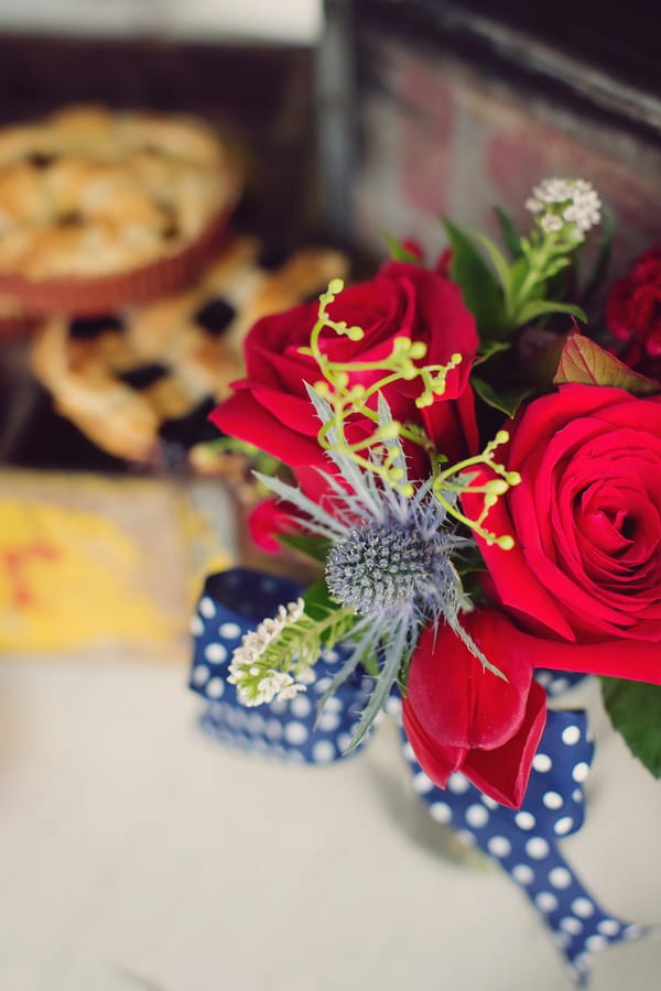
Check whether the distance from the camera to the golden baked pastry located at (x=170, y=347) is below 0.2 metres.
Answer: no
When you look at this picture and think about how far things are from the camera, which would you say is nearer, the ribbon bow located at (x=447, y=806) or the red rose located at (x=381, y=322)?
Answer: the red rose
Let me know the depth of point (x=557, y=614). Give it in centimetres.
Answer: around 27.3 centimetres
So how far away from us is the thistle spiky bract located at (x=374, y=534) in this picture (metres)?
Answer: around 0.296 metres
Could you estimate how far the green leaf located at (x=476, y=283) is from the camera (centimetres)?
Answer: around 33.8 centimetres
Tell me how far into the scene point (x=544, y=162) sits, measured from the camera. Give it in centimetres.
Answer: around 41.4 centimetres
